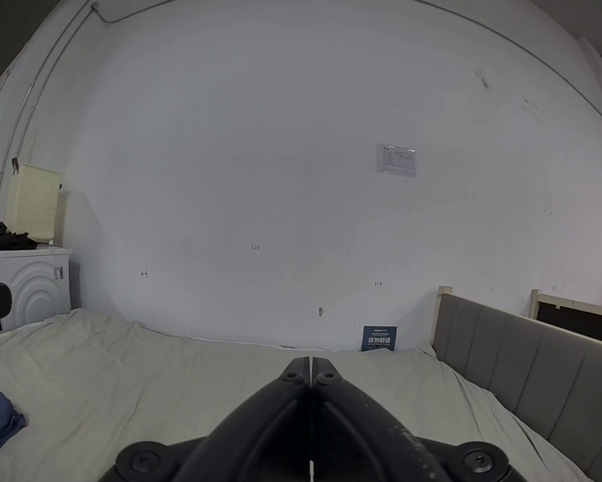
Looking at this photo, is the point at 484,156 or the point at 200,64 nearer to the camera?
the point at 484,156

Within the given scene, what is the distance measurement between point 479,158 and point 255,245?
1.40 m

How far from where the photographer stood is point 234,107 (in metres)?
1.20

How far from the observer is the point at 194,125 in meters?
1.20

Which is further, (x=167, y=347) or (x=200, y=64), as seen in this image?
(x=200, y=64)

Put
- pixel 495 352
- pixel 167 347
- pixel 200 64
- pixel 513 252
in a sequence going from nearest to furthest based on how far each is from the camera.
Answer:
1. pixel 495 352
2. pixel 167 347
3. pixel 513 252
4. pixel 200 64

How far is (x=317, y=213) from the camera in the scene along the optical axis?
1.16 meters

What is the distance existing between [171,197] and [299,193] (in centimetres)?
69.2

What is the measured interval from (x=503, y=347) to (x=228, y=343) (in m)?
1.12

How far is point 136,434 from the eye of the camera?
1.153 feet

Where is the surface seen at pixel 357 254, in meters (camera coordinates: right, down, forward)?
(0.274, 0.065, 1.145)

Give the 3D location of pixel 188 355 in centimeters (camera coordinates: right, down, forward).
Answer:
(-46.5, 45.6, 84.0)

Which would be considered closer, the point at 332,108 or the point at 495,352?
the point at 495,352

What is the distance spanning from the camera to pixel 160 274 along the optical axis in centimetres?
116.9

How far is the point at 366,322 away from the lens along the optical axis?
112.5 centimetres

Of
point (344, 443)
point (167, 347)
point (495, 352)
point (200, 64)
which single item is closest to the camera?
point (344, 443)

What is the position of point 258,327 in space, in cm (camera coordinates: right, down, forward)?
(-21.6, 42.7, 113.7)

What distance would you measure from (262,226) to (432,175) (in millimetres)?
936

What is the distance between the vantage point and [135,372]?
2.016ft

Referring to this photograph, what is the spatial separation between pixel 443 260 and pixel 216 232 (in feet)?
3.88

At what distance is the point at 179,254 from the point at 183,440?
3.097 ft

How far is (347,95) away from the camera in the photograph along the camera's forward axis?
1181 millimetres

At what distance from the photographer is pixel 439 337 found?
94.0 cm
